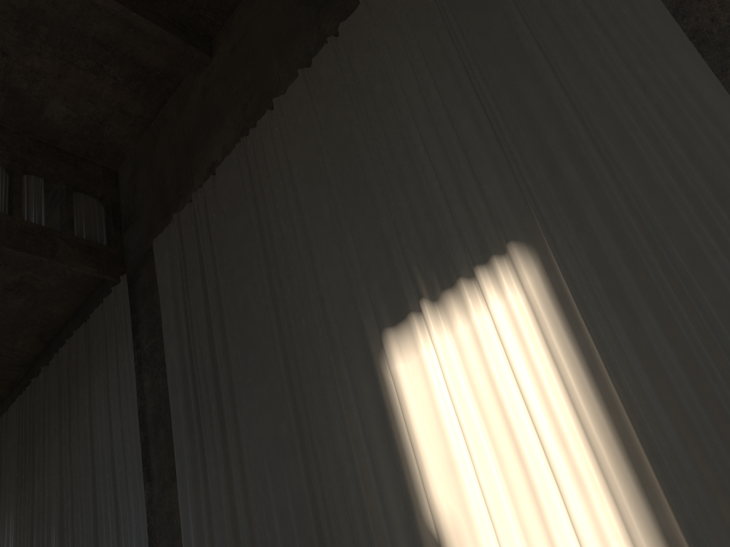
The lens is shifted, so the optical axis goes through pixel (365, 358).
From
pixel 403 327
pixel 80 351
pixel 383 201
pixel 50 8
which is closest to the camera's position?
pixel 403 327

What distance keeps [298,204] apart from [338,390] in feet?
8.76

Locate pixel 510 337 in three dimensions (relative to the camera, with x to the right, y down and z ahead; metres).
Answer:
(1.27, -0.18, 5.44)

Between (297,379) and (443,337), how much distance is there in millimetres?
2085

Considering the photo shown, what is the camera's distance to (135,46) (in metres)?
10.6

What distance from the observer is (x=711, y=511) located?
13.6 ft

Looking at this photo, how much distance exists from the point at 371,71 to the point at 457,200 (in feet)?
7.85

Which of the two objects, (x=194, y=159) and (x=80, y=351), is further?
(x=80, y=351)

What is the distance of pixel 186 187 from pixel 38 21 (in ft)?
10.9

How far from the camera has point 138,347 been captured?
10.7m

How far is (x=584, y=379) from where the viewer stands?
16.1 feet

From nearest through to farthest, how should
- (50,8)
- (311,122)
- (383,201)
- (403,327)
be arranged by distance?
1. (403,327)
2. (383,201)
3. (311,122)
4. (50,8)

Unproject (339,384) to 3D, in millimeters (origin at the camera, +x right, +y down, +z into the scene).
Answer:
(-274, 283, 6790)

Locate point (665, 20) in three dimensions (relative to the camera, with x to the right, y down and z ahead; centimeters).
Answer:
(239, -269, 499)

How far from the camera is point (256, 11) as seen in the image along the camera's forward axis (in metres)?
9.96

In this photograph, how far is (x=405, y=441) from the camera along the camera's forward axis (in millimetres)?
6093

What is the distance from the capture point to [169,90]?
37.7ft

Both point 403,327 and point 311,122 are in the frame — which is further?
point 311,122

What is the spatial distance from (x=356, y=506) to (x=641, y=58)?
15.5 feet

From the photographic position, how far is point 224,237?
358 inches

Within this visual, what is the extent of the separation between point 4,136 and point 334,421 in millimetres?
8899

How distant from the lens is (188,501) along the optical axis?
28.0ft

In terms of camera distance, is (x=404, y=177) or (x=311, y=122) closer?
(x=404, y=177)
